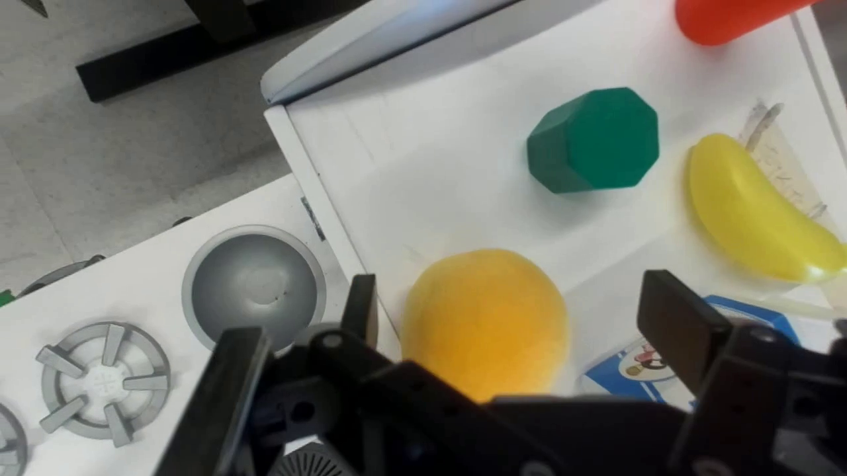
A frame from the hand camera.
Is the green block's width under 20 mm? no
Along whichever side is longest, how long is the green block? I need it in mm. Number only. 53
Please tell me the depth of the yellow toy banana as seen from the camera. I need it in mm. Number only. 212
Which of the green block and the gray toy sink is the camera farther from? gray toy sink
